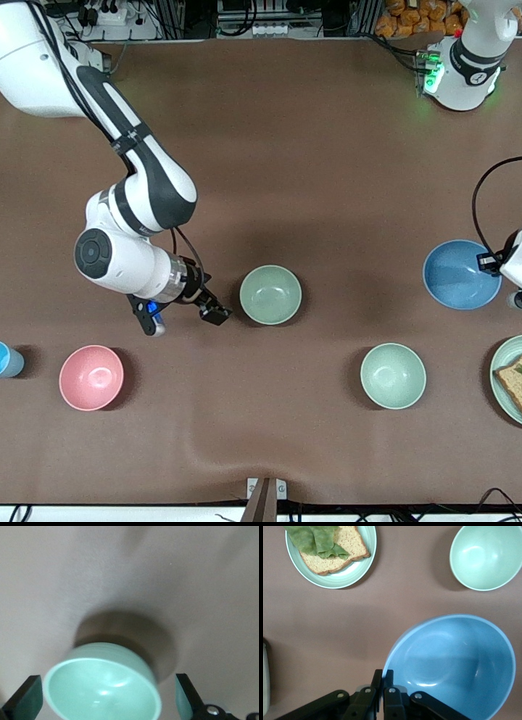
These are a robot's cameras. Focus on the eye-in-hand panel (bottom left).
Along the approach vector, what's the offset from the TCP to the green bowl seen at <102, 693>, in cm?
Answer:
11.8
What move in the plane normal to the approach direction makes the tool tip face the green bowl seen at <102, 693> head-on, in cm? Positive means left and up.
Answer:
1.6, -8.2
